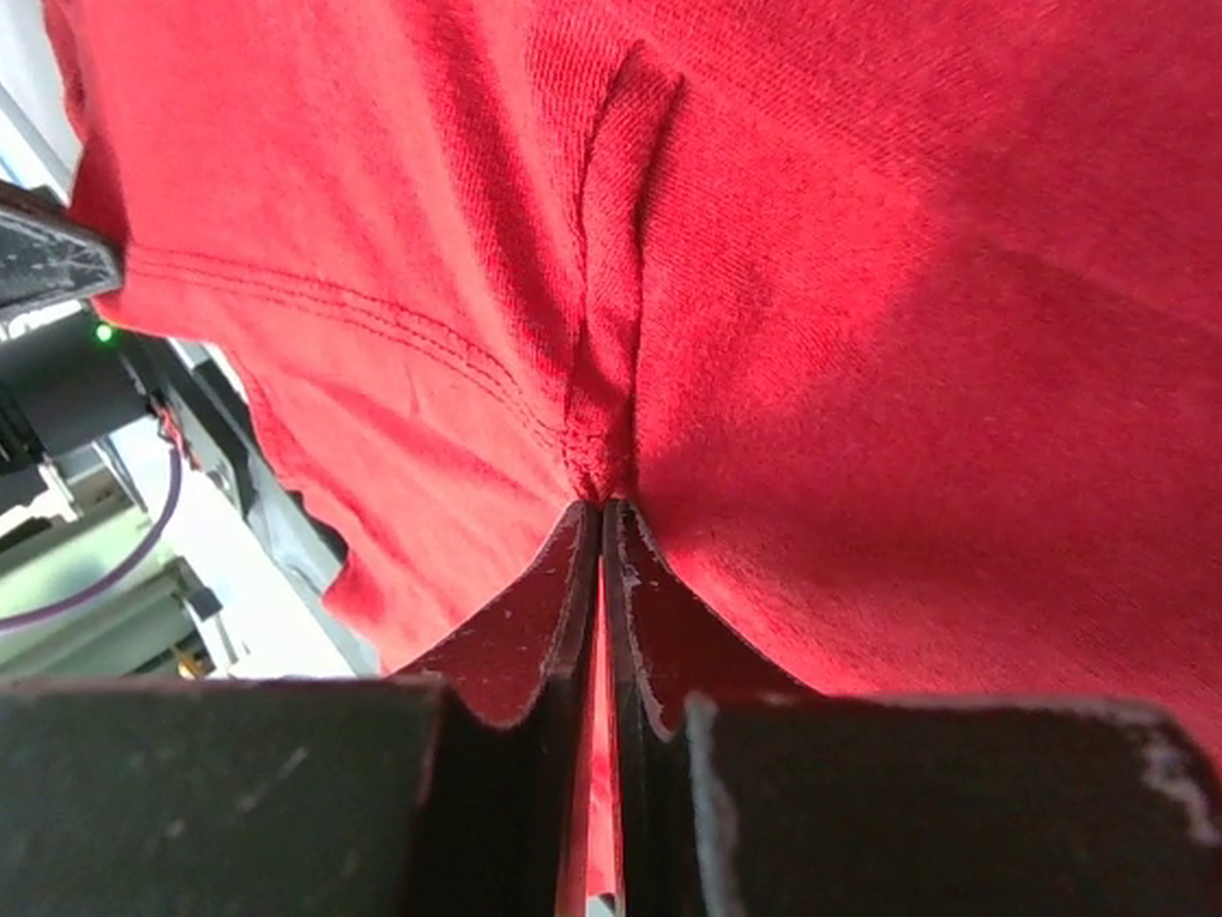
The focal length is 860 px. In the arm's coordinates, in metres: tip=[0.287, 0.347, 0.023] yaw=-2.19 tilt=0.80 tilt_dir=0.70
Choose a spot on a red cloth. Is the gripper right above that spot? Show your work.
Red cloth: pixel (852, 221)
Going straight down, the gripper lands at: (622, 501)
Error right in the image: about 0.034 m
Error up in the image: about 0.070 m
Image right, in the arm's axes = (cos(yaw), sin(yaw)) = (cos(-2.19), sin(-2.19)) = (-0.580, -0.814)
Image up, in the arm's axes = (-sin(yaw), cos(yaw)) = (0.814, -0.580)
Move = error right * image right + error up * image up = 0.034 * (-0.580, -0.814) + 0.070 * (0.814, -0.580) = (0.037, -0.068) m
New position = tip + move = (0.287, 0.347) + (0.037, -0.068) = (0.324, 0.279) m
Distance to move = sqrt(0.037^2 + (-0.068)^2) = 0.077 m
Lined up (within 0.02 m)? 0.077 >= 0.02, so no
